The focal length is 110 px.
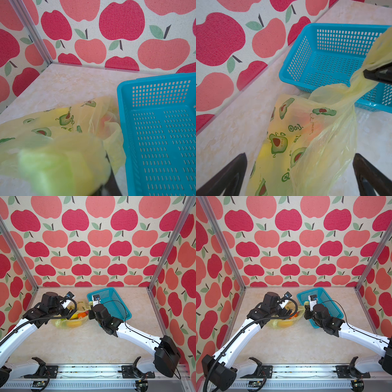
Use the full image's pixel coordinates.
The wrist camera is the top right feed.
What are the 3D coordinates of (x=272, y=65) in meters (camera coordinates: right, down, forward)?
(-0.106, -0.152, 0.544)

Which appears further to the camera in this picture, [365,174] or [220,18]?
[220,18]

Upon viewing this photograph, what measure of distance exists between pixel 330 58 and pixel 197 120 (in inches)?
24.82

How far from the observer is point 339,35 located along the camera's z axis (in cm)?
39.8

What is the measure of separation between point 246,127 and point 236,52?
28.7 centimetres

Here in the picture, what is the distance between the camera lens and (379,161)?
276mm

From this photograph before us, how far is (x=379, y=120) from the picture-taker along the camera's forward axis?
12.34 inches

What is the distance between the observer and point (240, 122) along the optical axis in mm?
459

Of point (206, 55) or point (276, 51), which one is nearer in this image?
point (206, 55)

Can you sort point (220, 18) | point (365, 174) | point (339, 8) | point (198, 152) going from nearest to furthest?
point (365, 174)
point (220, 18)
point (198, 152)
point (339, 8)

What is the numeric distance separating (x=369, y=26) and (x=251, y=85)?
1.664ft

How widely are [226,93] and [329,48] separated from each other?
1.634 ft

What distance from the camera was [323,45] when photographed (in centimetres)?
45.6

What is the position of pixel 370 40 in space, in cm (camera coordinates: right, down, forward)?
(26.1, -18.4, 35.9)

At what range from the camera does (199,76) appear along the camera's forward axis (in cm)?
42.0

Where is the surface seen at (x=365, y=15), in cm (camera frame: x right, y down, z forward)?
(34.4, -36.7, 49.8)

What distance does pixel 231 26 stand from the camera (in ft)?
1.32

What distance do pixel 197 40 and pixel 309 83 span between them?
0.40 m

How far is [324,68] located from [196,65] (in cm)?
46.5

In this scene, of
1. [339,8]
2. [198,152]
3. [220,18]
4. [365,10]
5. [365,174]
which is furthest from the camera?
[339,8]

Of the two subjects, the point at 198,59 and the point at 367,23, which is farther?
the point at 367,23

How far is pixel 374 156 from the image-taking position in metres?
0.28

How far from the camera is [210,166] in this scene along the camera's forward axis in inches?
16.41
